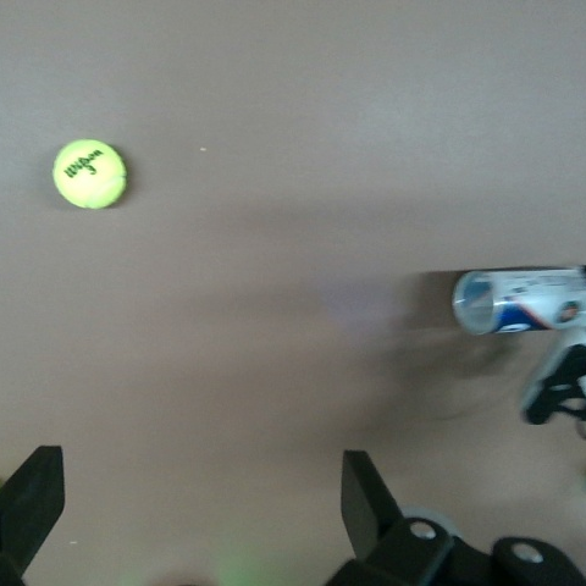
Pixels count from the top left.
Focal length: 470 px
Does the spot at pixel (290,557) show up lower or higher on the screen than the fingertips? The spot at pixel (290,557) is lower in the image.
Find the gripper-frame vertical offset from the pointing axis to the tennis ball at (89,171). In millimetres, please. You'd move 157 mm up.
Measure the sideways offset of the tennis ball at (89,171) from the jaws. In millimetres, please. From here, 127 mm left.
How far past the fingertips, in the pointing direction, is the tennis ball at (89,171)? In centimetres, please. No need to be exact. Close to 30 cm.
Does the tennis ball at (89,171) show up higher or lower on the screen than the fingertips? In the 2D image, the tennis ball at (89,171) appears higher than the fingertips.
